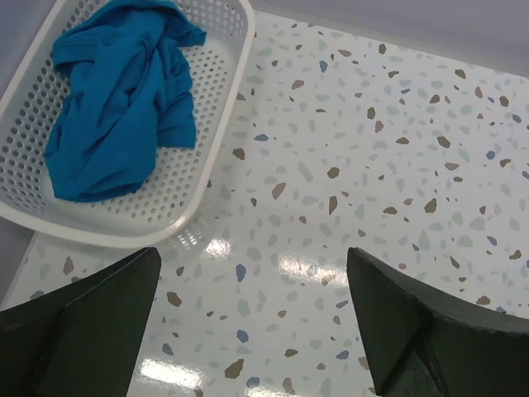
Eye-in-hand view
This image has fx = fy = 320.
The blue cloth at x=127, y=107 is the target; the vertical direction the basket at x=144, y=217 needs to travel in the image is up.
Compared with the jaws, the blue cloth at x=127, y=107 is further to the left in the image.
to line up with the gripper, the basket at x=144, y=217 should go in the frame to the right.
